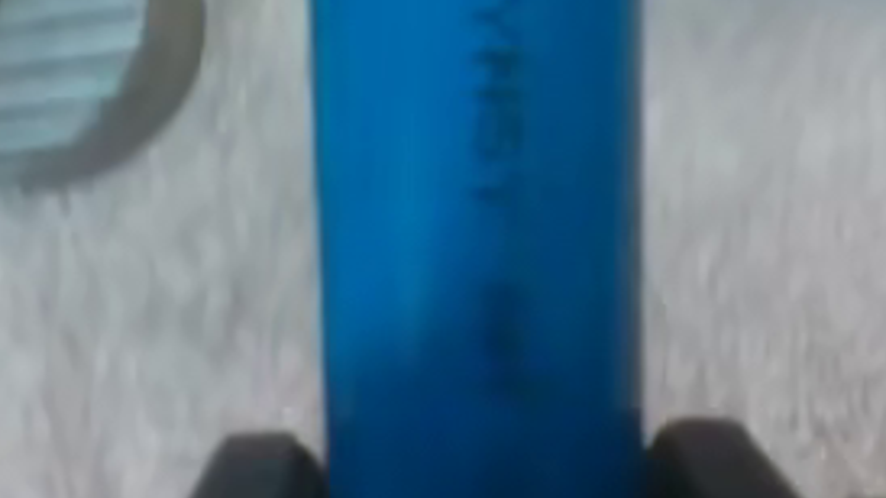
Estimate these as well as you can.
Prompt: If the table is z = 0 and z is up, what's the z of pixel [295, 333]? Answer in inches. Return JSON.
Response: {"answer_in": 0.0}

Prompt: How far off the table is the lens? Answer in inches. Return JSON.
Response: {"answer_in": 11.4}

